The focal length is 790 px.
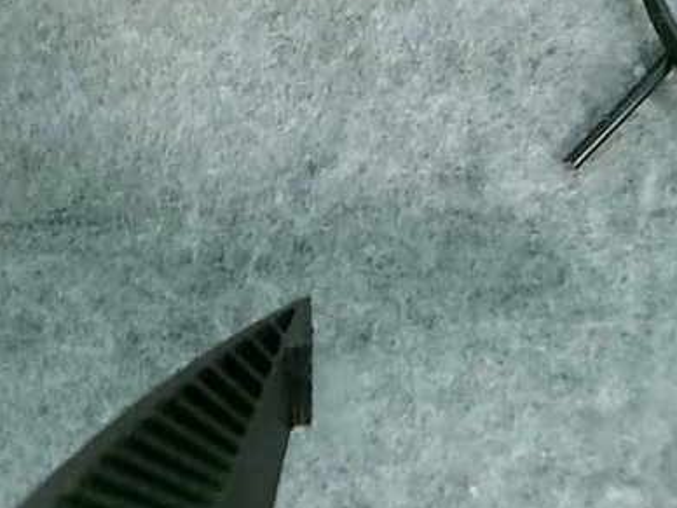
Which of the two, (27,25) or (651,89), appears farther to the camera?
(27,25)

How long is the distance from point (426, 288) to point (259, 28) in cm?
7.1

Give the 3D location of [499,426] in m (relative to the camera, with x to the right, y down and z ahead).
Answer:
(0.032, 0.034, 0.158)

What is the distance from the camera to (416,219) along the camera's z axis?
0.167m

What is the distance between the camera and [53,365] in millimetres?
179

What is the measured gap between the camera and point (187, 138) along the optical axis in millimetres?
179

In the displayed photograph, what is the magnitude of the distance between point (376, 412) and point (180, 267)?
5.3 cm

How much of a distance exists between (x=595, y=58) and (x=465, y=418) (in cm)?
7.9

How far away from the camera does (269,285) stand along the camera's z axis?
171mm

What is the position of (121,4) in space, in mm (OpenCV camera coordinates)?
(-52, -60, 186)

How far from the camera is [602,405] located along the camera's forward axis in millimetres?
154

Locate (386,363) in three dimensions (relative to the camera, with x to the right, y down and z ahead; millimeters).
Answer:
(10, 23, 164)

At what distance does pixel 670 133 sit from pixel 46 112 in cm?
14.0

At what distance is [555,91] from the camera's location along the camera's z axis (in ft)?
0.538

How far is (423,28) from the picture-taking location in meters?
0.171

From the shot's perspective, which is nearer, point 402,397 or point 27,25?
point 402,397

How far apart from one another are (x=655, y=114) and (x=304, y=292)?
0.267 ft

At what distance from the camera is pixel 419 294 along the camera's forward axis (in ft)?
0.540

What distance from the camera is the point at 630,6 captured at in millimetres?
163

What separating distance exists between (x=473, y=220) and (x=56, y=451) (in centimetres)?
10.4

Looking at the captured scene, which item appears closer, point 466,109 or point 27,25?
point 466,109
